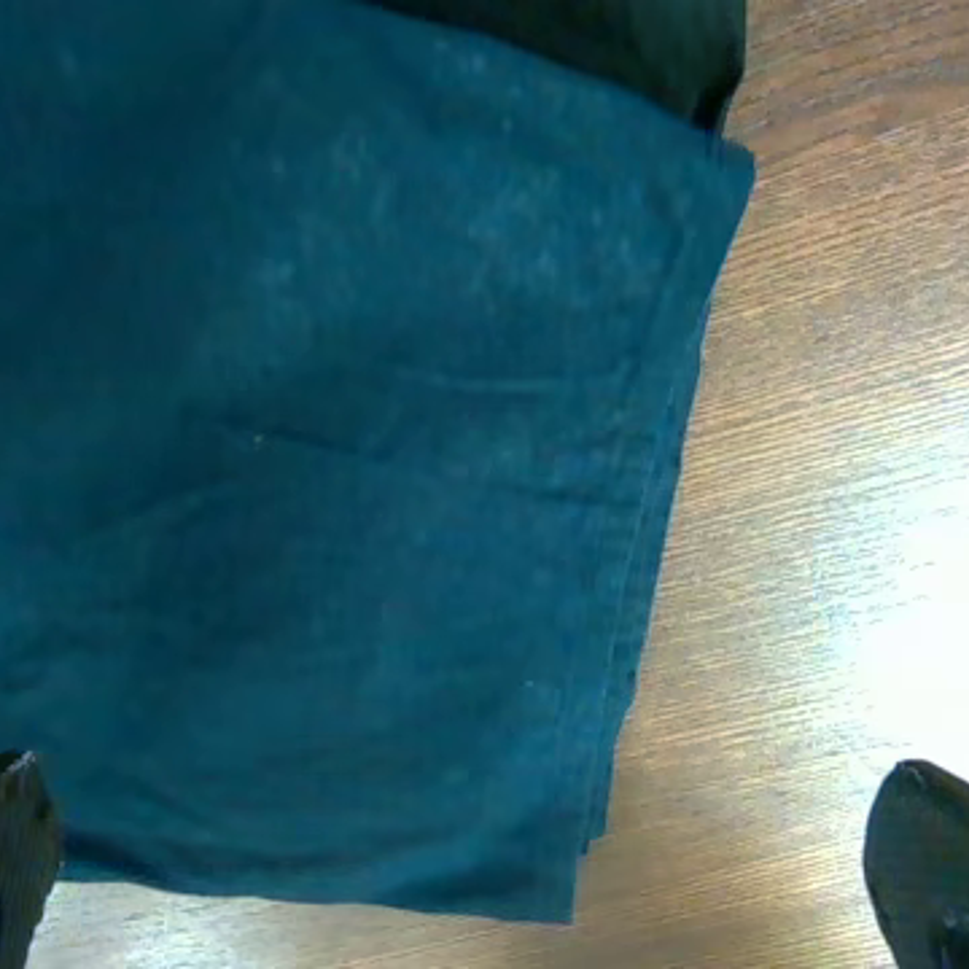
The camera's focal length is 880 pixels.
(1) Please estimate the fingertips' distance from the dark blue garment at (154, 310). I need it in millimetres. No need to be exact.
Solution: 228 mm
